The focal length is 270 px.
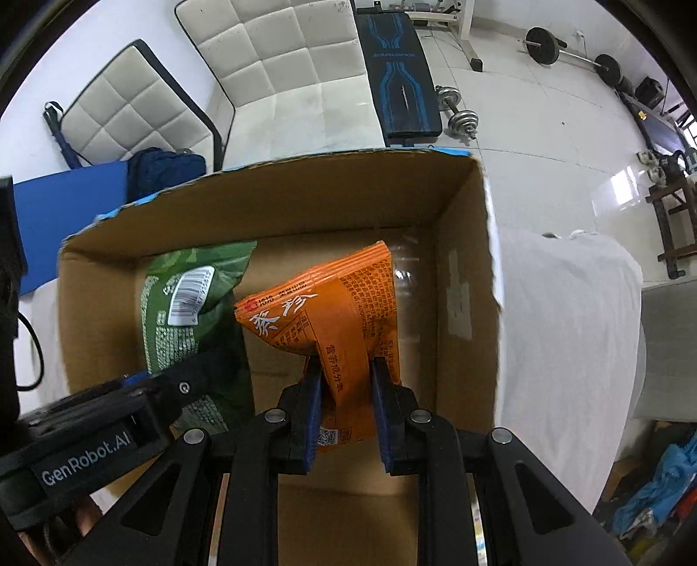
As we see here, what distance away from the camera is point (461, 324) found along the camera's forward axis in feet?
0.453

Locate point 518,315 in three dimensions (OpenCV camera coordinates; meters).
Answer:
(0.143, 0.017, 0.190)

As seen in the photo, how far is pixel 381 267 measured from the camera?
118 millimetres

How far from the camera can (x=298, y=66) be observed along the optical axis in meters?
0.506

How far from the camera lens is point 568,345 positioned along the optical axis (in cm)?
18.1

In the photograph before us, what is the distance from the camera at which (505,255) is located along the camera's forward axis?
0.644 feet

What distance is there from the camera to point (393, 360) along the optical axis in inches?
4.91

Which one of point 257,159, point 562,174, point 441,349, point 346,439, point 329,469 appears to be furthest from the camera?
point 562,174

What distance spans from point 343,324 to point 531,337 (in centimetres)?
17.8

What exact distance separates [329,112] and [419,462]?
71.4cm

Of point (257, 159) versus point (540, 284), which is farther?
point (257, 159)

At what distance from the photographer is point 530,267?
0.625 ft

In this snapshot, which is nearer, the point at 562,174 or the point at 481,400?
the point at 481,400

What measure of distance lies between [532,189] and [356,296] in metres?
1.174

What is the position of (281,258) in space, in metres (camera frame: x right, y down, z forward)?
(-0.051, -0.028, 0.204)

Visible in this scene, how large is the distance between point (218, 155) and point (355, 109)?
405mm

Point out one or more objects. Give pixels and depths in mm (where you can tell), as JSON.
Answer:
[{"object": "dark blue bag", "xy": [166, 168], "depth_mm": 558}, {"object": "orange snack packet", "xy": [336, 314], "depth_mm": 109}, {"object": "weight bench", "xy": [399, 74], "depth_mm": 822}, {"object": "blue mat", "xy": [65, 205]}, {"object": "green packet", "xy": [187, 305]}]

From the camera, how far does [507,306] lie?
192 mm
